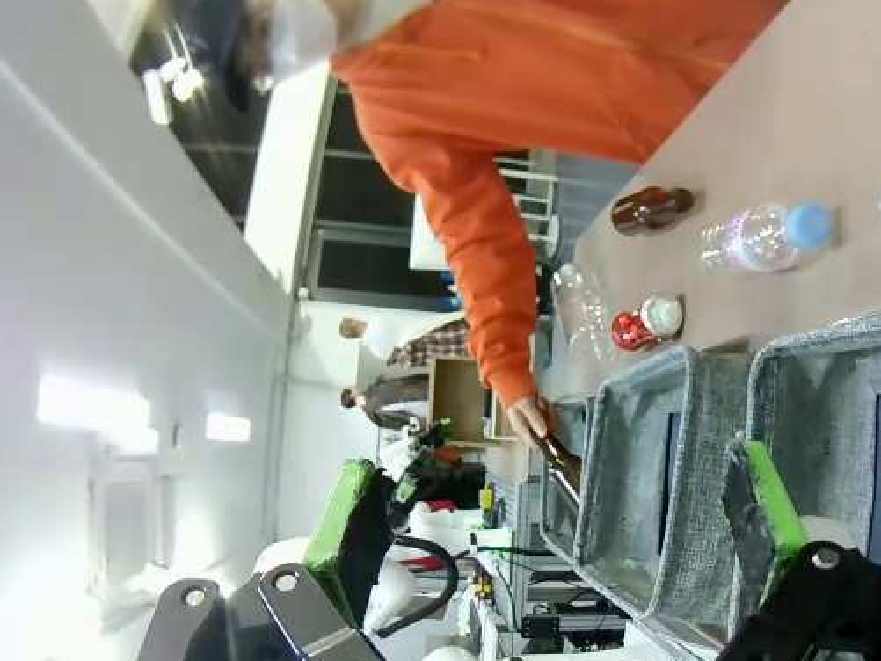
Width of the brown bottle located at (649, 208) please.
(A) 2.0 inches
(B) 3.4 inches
(A)
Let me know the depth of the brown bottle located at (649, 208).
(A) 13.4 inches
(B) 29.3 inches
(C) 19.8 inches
(B)
